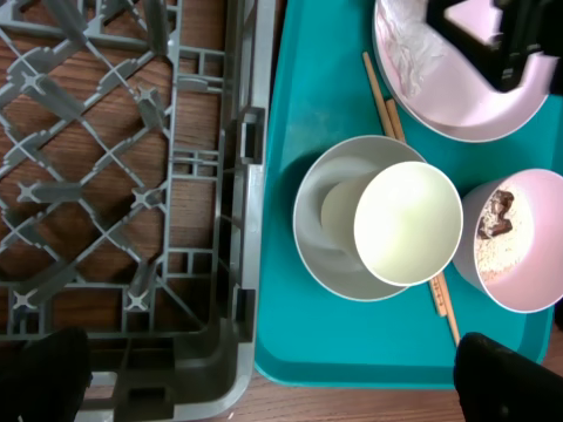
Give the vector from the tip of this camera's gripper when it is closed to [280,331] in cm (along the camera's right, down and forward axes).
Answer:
(0.2, 6.4, 21.6)

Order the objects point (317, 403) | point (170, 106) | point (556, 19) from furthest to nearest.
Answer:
1. point (317, 403)
2. point (170, 106)
3. point (556, 19)

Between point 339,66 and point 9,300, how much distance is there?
29.5 centimetres

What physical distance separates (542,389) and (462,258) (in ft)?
0.895

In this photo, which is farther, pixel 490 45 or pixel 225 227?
pixel 225 227

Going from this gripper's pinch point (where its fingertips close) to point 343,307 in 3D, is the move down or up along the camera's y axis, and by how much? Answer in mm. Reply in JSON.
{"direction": "down", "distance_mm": 48}

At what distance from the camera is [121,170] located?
0.272 metres

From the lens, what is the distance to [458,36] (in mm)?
231

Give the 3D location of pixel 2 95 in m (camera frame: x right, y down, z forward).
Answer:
(-0.178, -0.074, 0.238)

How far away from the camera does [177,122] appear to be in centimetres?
27.9

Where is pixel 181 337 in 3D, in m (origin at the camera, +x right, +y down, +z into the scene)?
(-0.072, 0.091, 0.272)

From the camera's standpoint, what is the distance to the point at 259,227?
0.198 metres

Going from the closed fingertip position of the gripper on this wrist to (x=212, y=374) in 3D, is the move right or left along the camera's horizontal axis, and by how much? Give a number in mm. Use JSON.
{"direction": "left", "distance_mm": 38}

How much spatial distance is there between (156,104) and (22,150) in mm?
102

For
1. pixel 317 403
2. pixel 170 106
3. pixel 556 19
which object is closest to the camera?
pixel 556 19

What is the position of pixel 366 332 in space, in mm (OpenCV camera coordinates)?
(74, 106, 332)

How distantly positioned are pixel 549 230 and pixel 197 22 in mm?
346

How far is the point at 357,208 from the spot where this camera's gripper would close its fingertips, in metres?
0.143

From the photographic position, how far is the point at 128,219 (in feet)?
0.854

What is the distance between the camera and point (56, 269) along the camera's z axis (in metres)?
0.235

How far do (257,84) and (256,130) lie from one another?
0.023m

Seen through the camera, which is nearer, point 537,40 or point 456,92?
point 537,40

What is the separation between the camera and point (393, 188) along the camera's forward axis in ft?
0.761

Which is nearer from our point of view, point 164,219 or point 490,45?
point 490,45

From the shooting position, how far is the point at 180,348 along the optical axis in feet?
0.830

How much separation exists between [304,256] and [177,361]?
113mm

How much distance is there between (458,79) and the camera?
0.334 metres
